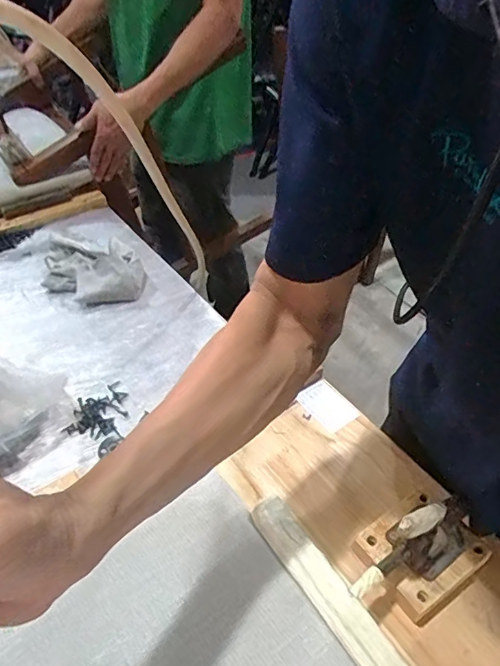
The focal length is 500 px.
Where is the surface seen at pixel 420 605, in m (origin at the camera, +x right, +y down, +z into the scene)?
(0.151, 0.240, 0.443)

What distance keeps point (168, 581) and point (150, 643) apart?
0.047m

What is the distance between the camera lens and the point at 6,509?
21.0cm

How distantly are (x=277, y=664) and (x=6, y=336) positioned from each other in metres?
0.577

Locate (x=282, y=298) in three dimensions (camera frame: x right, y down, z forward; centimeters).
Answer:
(2.4, -2.5, 36.4)

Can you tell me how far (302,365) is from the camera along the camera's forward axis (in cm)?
36.9

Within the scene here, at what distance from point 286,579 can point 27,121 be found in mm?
1032

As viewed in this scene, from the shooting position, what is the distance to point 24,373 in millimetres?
671

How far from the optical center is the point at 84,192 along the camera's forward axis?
1006 mm

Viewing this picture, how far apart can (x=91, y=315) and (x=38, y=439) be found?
0.737ft

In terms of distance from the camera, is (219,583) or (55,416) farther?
(55,416)

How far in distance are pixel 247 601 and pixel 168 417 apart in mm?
195

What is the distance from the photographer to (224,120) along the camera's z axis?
3.992 feet

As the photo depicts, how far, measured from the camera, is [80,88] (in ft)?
4.014

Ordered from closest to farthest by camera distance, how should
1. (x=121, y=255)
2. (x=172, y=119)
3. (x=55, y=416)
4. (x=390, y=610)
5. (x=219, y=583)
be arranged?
(x=219, y=583)
(x=390, y=610)
(x=55, y=416)
(x=121, y=255)
(x=172, y=119)

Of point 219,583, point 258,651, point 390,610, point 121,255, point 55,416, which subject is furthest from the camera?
point 121,255

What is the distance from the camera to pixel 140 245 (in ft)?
3.037

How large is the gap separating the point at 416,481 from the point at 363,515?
2.69 inches

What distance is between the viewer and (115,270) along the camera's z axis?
79.1 cm

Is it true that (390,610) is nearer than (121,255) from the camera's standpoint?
Yes

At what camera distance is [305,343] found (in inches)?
14.66

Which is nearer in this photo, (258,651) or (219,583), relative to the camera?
(258,651)

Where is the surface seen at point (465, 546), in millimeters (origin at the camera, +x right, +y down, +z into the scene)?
(203, 202, 475)
